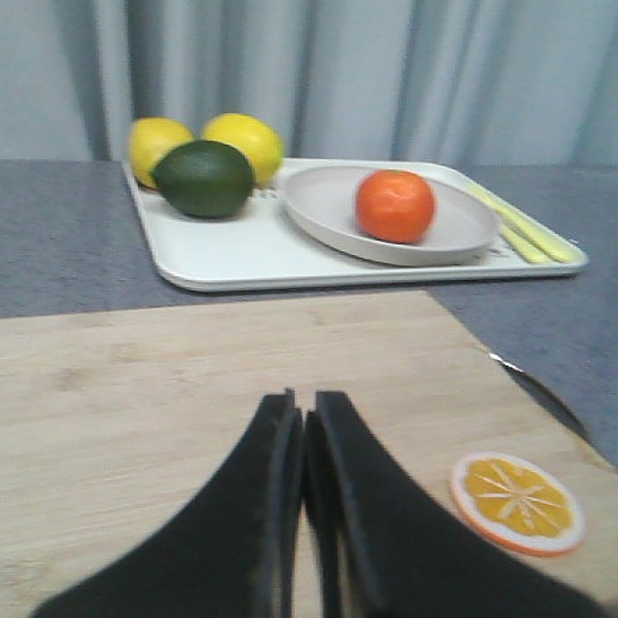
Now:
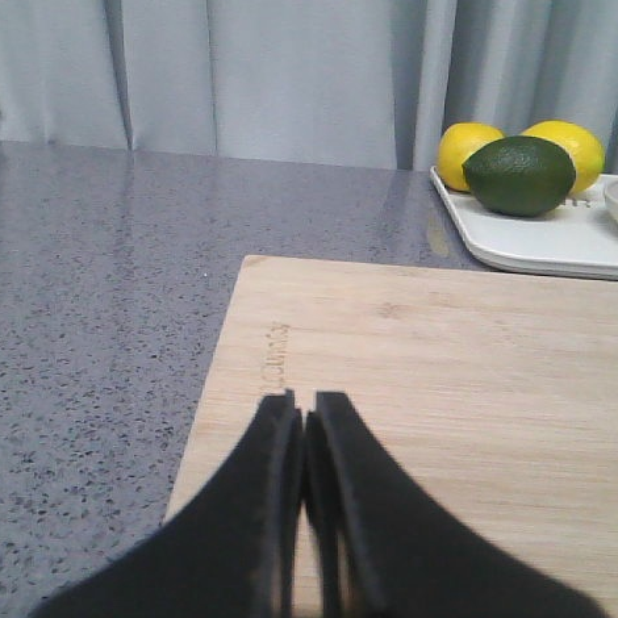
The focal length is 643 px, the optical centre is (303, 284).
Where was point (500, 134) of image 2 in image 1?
[184, 134]
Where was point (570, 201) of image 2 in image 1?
[258, 192]
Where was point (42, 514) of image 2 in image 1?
out of view
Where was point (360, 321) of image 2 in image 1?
[38, 401]
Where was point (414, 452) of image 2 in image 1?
[84, 563]
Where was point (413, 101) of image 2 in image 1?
[99, 89]
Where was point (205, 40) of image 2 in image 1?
out of view
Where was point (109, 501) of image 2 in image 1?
out of view
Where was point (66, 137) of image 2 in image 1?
out of view
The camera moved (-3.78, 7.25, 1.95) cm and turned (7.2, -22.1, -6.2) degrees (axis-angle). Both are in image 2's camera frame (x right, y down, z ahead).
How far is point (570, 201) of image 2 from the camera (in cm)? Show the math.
Match in image 1: (258, 192)
Lens distortion: small
Corrected for the turn = (258, 192) rotated by (-7.2, 22.1, 6.2) degrees = (519, 281)
Parallax in y = 281 - 201 = 80 px
Pixels from centre = 281 - 284 = -3 px
Depth = (focal length * move down - pixels from centre * move ahead) / parallax = (643 * 7.25 - (-3) * 1.95) / 80 = (4661.75 - (-5.85)) / 80 = 4667.6 / 80 = 58.3 cm
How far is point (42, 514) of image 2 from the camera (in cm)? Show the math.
Match in image 1: out of view, so can't triangulate
Depth by eye: about 20.0 cm
